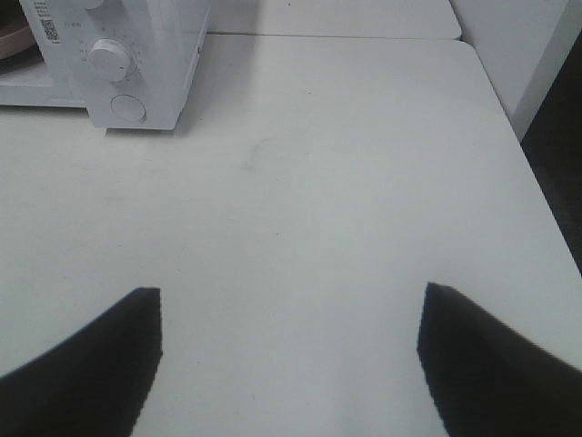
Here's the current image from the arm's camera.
**Question:** Swiping the round button located at (128,106) toward the gripper: left or right, from the camera's view?
**Answer:** right

**Question:** Cutting the print down the middle and keeping only the right piece, would you still have most of the microwave located at (114,58)?
**Answer:** no

